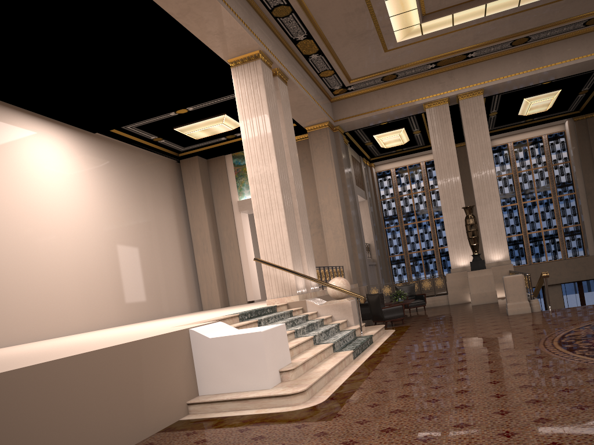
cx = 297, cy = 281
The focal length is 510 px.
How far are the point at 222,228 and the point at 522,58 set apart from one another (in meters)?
10.9

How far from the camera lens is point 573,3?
1302 centimetres

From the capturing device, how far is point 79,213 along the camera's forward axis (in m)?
13.1

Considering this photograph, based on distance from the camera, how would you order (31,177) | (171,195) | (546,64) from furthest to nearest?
(171,195), (546,64), (31,177)

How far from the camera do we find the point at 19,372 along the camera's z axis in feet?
12.4

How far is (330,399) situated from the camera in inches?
216

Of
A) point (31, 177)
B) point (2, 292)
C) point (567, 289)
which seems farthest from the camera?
point (567, 289)

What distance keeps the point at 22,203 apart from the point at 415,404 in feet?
33.7

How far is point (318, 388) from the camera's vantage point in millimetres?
6015

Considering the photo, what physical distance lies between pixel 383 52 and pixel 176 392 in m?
11.9

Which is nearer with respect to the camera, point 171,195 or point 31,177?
point 31,177

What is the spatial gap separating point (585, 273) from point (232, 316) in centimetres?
1760

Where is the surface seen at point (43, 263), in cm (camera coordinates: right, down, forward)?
(-581, -39, 1173)

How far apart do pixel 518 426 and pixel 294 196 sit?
8830mm

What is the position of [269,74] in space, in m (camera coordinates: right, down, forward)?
(-0.61, -4.58, 11.31)

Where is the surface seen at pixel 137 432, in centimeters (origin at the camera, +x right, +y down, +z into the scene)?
(-154, 146, 493)

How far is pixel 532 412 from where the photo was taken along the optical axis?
3.97 meters

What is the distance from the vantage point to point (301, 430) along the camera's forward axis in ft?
14.6

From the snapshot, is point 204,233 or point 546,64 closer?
point 546,64

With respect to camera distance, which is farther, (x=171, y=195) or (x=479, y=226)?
(x=171, y=195)

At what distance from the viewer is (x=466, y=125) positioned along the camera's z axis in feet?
51.5

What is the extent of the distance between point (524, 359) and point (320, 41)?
9867mm

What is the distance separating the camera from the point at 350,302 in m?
10.4
